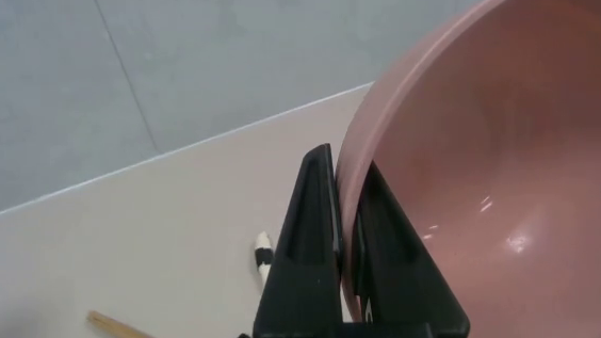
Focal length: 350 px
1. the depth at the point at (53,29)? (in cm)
The depth is 50.2 cm.
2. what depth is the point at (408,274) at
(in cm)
Estimated at 7.2 cm.
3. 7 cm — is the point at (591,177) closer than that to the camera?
no
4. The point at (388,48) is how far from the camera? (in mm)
The point at (388,48) sits about 850 mm away.
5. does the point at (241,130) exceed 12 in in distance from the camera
yes
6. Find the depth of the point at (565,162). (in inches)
It's 5.7 in away.
